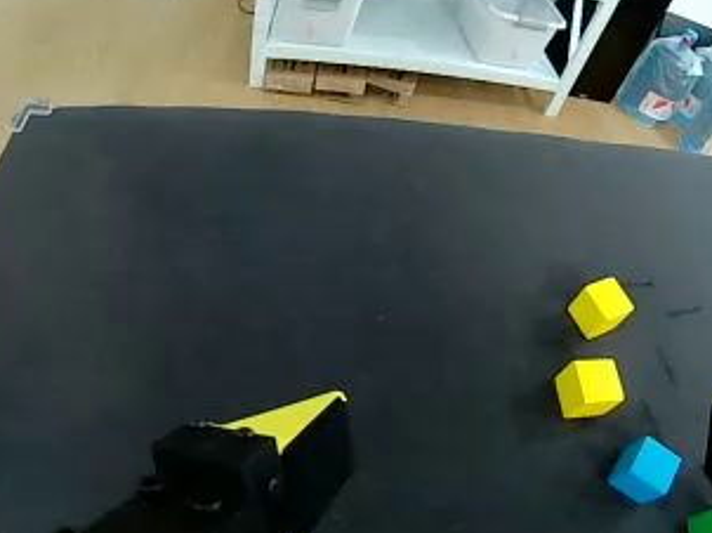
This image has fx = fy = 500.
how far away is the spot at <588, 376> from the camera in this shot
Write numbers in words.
Twenty-eight centimetres
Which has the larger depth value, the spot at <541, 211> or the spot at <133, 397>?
The spot at <541, 211>
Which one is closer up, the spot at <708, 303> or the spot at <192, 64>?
The spot at <708, 303>
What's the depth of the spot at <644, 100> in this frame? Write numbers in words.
One hundred seventy-two centimetres
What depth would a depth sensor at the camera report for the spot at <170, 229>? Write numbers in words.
Thirty-three centimetres
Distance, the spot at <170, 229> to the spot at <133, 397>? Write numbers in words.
Twelve centimetres
